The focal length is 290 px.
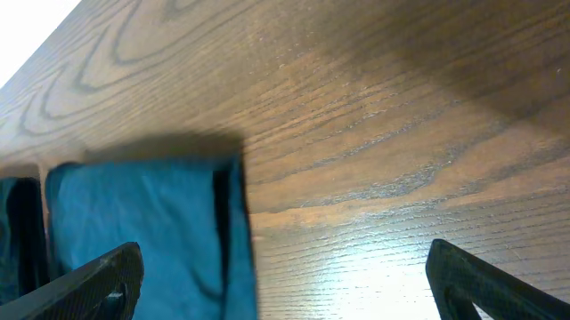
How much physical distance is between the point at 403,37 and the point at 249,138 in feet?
0.46

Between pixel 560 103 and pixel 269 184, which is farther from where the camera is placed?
pixel 269 184

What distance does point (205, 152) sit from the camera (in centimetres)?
27.8

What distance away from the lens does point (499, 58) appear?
0.16 m

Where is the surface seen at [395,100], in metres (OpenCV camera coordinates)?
(0.075, -0.039, 0.191)

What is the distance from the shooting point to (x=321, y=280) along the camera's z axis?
0.730 ft

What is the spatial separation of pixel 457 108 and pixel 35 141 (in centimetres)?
58.8

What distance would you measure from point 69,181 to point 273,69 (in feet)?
1.08

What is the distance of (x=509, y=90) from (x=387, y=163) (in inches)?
3.07

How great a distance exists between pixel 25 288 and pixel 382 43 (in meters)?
0.58

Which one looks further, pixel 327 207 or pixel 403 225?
pixel 327 207

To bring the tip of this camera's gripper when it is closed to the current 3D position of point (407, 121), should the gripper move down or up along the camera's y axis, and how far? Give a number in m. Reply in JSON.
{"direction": "up", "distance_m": 0.059}

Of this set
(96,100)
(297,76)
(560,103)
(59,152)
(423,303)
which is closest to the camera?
(560,103)

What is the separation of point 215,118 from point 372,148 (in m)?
0.15

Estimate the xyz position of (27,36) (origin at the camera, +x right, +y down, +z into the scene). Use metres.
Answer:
(-0.377, -0.182, 0.423)

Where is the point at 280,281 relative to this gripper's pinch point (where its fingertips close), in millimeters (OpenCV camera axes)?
(-1, 68, 146)

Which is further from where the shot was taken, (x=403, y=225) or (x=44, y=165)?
(x=44, y=165)

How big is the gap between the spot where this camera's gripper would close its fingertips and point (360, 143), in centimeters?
13.0

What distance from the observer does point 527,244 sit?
159 mm

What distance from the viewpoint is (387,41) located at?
192mm

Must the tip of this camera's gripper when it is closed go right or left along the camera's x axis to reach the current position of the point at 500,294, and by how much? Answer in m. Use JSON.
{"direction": "right", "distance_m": 0.049}

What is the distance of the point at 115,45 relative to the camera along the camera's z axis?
0.35 meters

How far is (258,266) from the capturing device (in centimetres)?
25.2

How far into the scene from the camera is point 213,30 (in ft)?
0.88

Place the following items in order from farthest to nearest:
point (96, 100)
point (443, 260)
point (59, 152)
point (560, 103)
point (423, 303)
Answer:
point (59, 152), point (96, 100), point (423, 303), point (560, 103), point (443, 260)

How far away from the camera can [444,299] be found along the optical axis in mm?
86

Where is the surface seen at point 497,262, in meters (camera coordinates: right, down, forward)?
(0.125, 0.061, 0.166)
